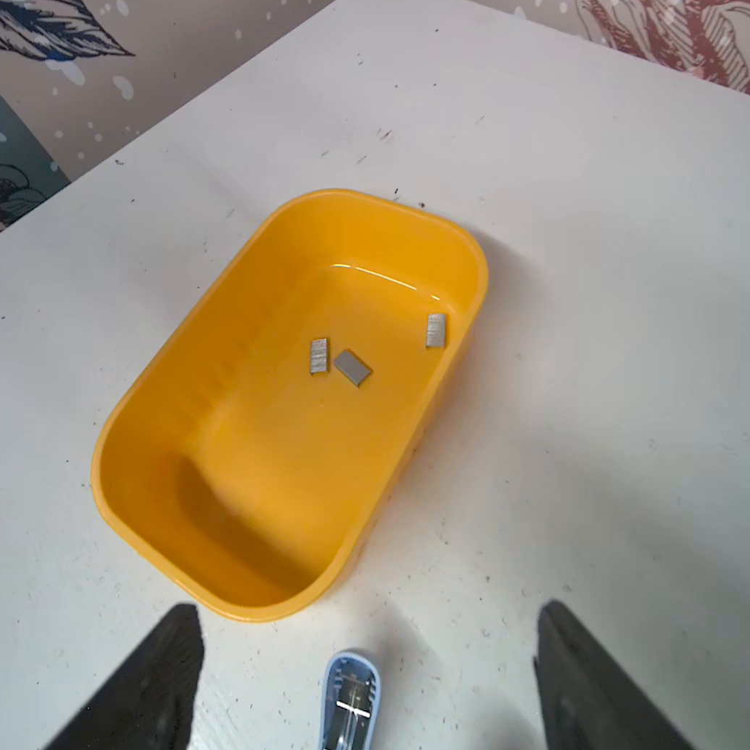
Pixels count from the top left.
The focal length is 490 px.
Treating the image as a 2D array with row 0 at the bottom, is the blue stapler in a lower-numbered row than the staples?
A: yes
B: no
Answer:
A
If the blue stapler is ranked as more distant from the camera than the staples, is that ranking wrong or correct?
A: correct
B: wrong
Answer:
B
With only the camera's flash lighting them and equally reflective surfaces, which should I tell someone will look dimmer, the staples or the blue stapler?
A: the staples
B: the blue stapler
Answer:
A
